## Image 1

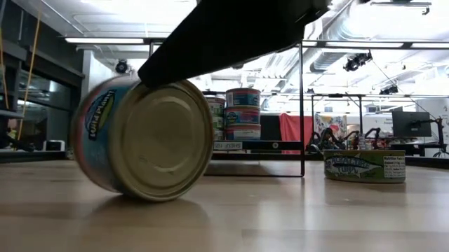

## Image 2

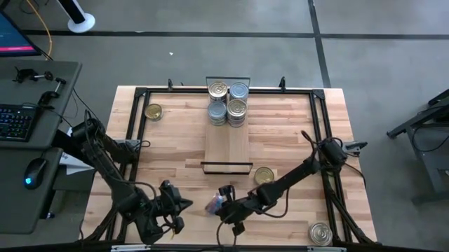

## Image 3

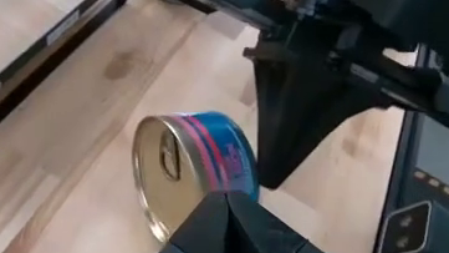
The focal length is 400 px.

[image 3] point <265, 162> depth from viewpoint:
228 mm
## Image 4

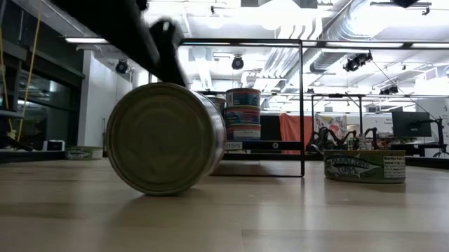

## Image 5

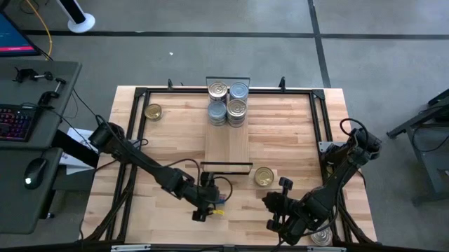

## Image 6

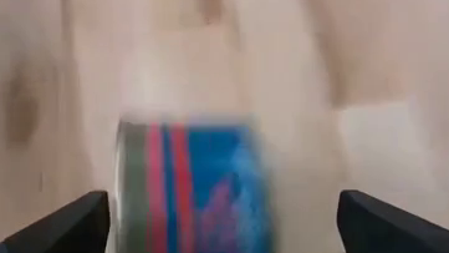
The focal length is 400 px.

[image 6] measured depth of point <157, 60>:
205 mm
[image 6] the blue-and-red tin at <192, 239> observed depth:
112 mm
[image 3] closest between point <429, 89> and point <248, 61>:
point <429, 89>
